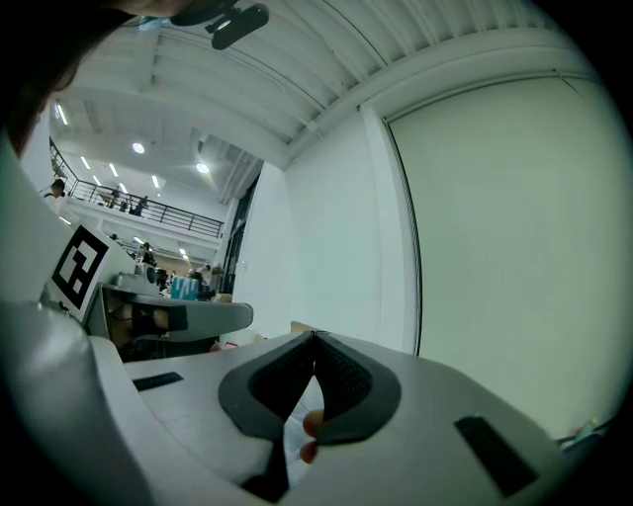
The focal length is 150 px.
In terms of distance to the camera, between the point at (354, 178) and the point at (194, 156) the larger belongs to the point at (194, 156).
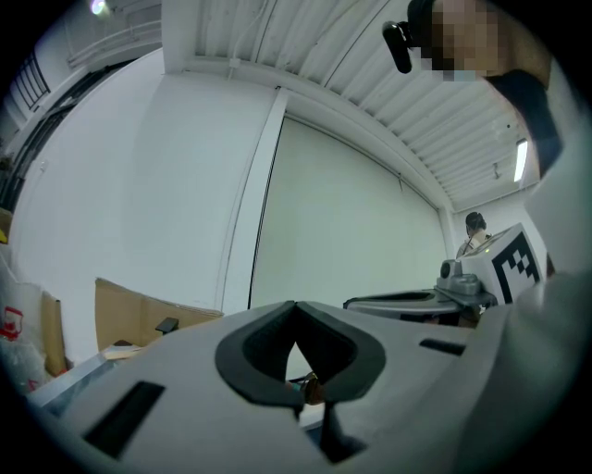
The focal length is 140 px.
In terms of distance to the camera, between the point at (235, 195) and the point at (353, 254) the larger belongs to the point at (353, 254).
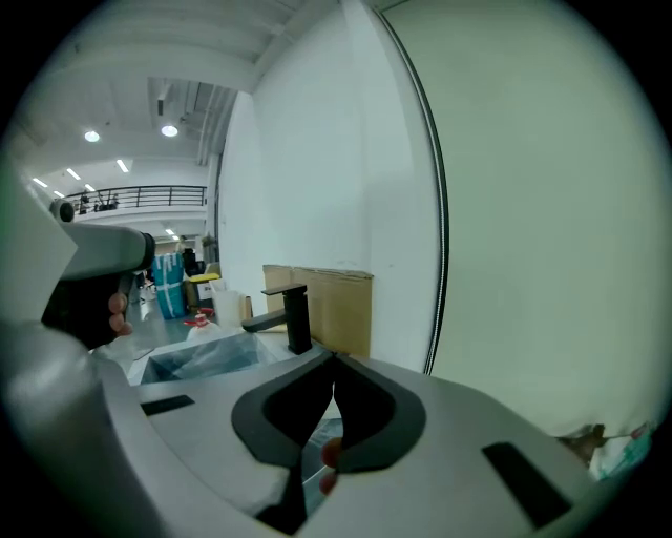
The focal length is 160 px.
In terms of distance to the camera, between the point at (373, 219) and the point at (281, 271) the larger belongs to the point at (281, 271).
